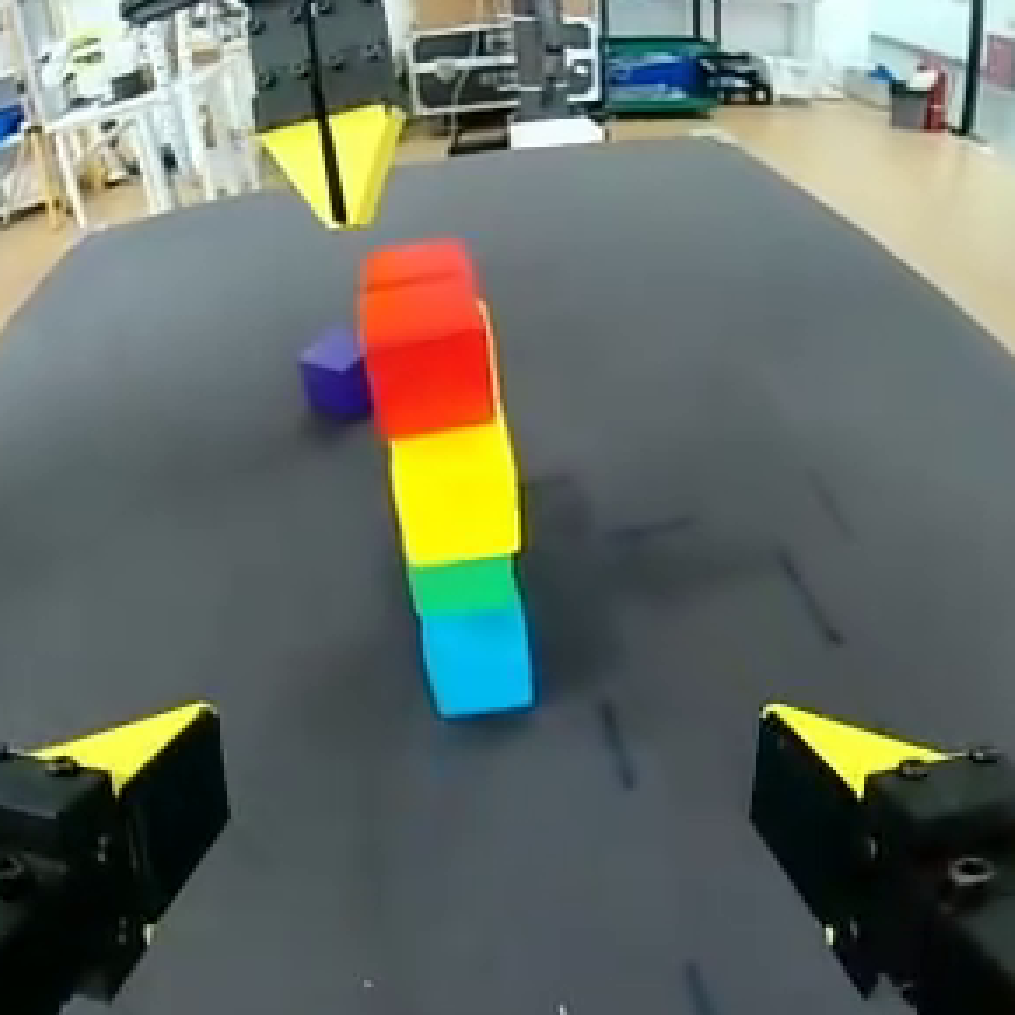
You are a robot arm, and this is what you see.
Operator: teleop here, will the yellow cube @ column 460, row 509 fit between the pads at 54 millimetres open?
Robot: Yes.
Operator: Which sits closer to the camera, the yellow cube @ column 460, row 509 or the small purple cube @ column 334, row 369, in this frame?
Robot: The yellow cube.
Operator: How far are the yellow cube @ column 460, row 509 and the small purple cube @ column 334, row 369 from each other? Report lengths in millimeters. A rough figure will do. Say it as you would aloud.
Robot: One hundred seventy-six millimetres.
